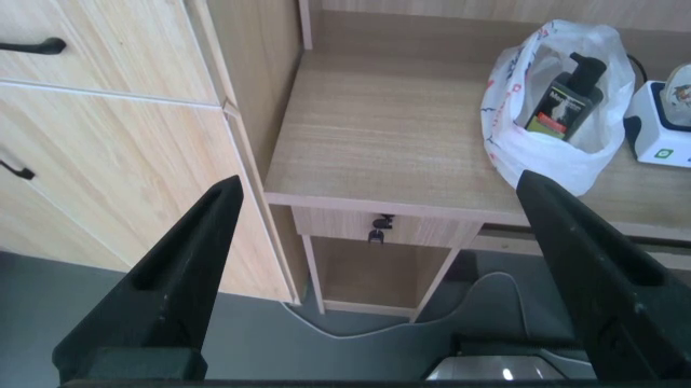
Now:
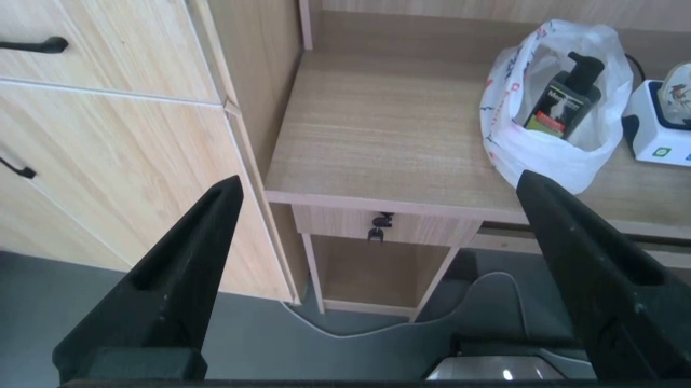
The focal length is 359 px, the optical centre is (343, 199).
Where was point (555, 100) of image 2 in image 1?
[557, 102]
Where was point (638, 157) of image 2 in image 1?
[640, 159]
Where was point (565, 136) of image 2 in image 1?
[566, 137]
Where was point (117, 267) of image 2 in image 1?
[115, 268]
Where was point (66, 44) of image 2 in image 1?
[64, 45]
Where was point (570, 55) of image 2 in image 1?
[572, 56]
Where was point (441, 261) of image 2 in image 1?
[441, 262]
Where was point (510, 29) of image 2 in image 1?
[511, 29]
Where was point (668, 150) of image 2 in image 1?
[670, 151]
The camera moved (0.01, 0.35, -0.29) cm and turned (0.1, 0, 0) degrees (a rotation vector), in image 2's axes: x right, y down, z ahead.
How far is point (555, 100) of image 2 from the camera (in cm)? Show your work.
Same point in image 1: (557, 102)
Lens distortion: small
With the camera's turn undone = (557, 102) rotated by (-0.1, 0, 0) degrees = (557, 103)
Parallax in y = 103 - 100 = 3 px, too small to triangulate
Depth: about 47.0 cm
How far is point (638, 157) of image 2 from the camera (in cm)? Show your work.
Same point in image 1: (640, 159)
Lens distortion: small
With the camera's turn undone = (640, 159) rotated by (-0.1, 0, 0) degrees = (640, 160)
Parallax in y = 160 - 157 = 3 px, too small to triangulate
Depth: about 49.7 cm
